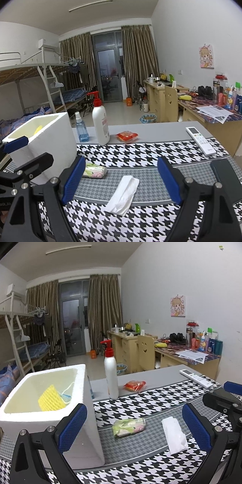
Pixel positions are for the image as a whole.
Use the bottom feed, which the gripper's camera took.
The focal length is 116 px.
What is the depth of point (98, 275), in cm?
269.5
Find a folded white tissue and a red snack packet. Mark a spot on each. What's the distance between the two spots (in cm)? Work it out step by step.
Folded white tissue: at (174, 435), depth ~ 23.3 cm
Red snack packet: at (134, 385), depth ~ 43.6 cm
Difference across the image ~ 13.4 cm
Depth difference = 43.6 - 23.3 = 20.3 cm
Straight-line distance = sqrt(difference across the image**2 + depth difference**2) = sqrt(13.4**2 + 20.3**2) = 24.3 cm
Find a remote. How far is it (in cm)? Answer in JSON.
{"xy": [196, 378], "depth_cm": 48.0}
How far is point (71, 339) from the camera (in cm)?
334.9
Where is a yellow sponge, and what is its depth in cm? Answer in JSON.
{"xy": [50, 399], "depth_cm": 18.0}
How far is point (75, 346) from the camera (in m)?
3.485
